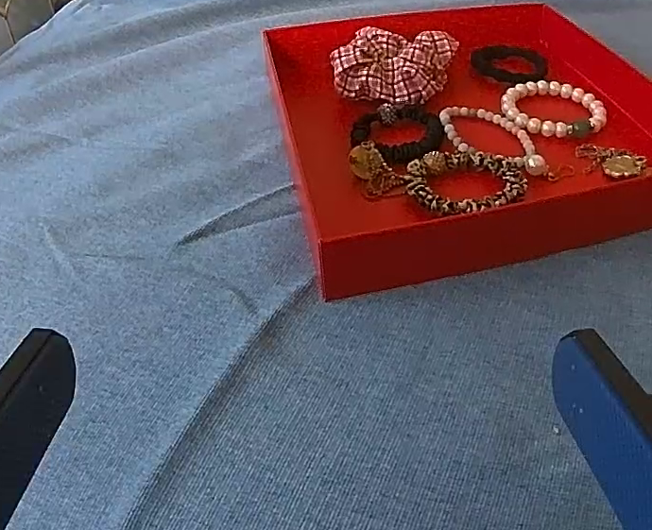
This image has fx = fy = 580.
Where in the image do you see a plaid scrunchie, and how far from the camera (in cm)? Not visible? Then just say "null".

[393, 60], 36.0 cm

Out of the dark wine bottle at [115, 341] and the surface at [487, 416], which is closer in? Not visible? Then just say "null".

null

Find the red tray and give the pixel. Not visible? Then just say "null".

[509, 241]

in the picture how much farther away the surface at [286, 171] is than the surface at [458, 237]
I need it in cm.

About 8.4 cm

